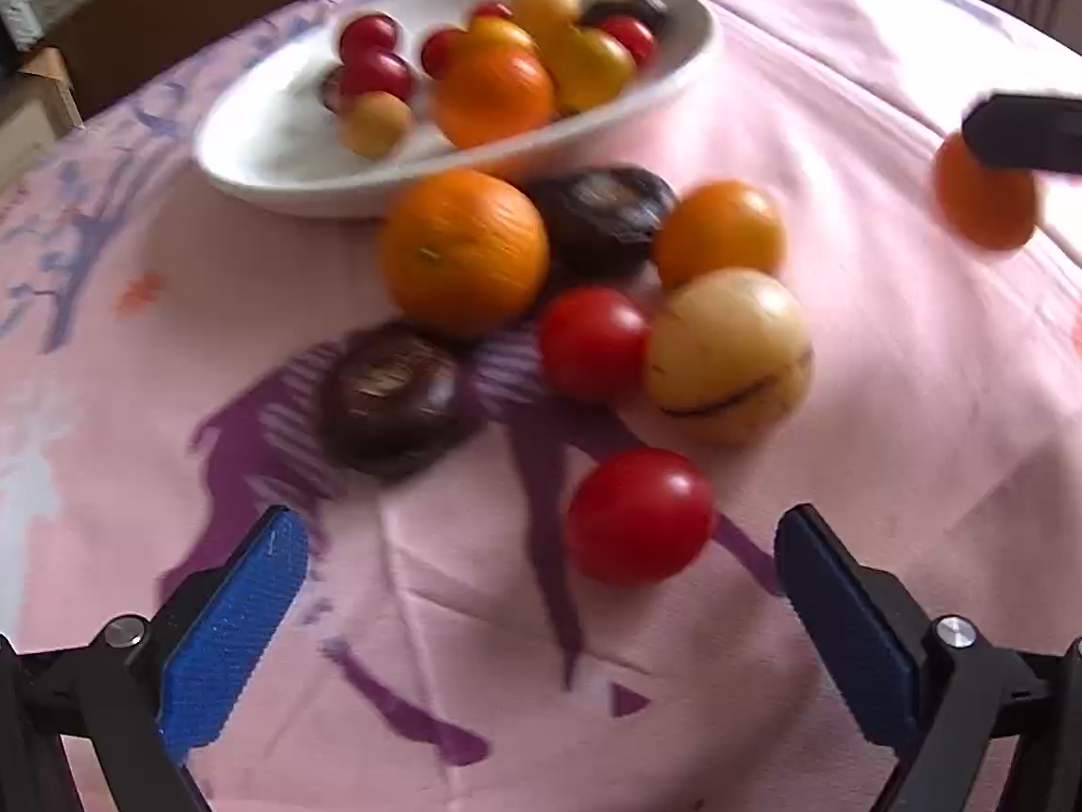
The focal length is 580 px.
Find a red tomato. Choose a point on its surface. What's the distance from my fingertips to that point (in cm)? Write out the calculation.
Where the fingertips would meet: at (538, 502), depth ≈ 13.1 cm
Red tomato: at (638, 519), depth ≈ 10.6 cm
Forward = object depth - fingertip depth = 10.6 - 13.1 = -2.5 cm
Right of the fingertips ≈ 1.9 cm
Down from the fingertips ≈ -0.3 cm
Straight-line distance = √(forward² + right² + down²) = √((-2.5)² + 1.9² + (-0.3)²) = 3.2 cm
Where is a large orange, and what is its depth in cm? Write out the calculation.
Location: (462, 240)
Opposite edges: (380, 254), (548, 254)
Size in the image = 548 - 380 = 168 px
Actual size ≈ 4.5 cm
Depth = focal length × actual size / size in the image = 580 × 4.5 / 168 = 15.5 cm
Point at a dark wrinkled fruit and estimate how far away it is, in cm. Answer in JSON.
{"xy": [602, 219], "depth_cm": 16.4}
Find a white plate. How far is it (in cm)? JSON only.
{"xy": [269, 143], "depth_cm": 25.7}
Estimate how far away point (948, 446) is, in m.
0.119
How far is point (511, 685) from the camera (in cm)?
10.8
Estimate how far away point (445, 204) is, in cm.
14.5
